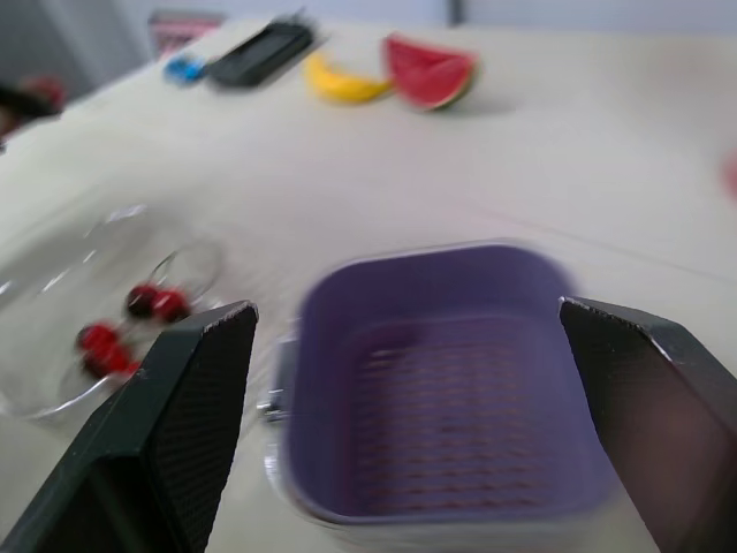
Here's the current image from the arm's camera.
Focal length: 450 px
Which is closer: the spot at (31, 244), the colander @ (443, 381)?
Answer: the colander @ (443, 381)
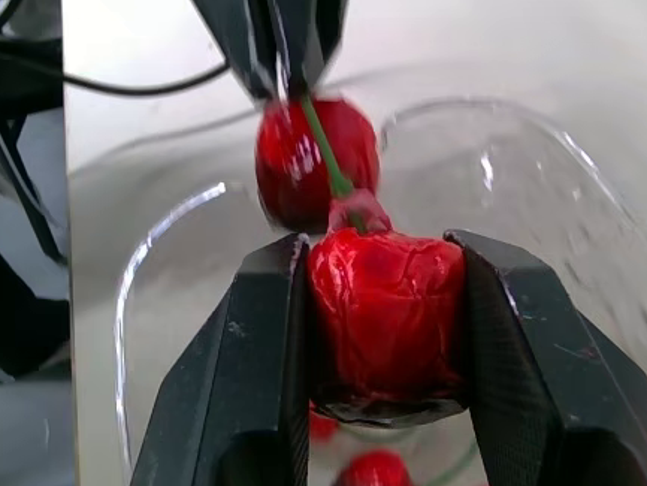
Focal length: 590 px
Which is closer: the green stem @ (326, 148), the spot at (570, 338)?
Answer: the spot at (570, 338)
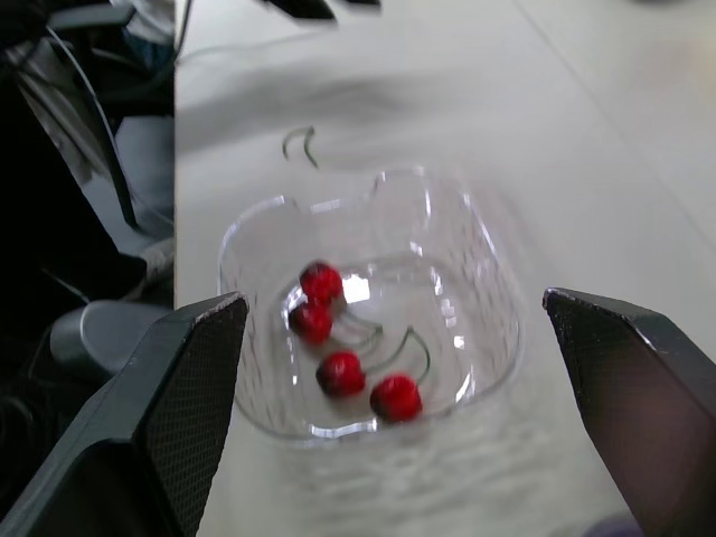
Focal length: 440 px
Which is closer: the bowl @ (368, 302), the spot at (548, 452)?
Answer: the spot at (548, 452)
